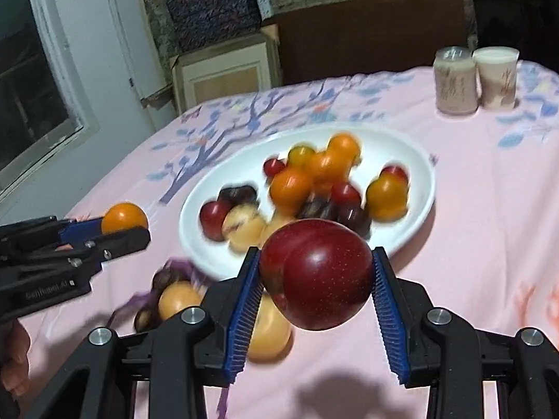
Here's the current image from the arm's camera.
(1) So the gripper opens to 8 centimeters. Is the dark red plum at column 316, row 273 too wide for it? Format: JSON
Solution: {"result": false}
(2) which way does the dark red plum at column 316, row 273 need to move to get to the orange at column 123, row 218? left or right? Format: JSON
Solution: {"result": "left"}
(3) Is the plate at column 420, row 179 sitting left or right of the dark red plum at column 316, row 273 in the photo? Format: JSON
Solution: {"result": "right"}
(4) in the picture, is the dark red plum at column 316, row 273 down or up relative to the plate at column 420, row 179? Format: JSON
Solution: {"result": "down"}
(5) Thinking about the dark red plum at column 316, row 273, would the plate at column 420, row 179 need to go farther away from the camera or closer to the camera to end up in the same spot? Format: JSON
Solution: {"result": "closer"}
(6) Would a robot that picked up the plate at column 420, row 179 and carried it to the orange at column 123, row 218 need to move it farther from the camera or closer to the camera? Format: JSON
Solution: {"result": "closer"}
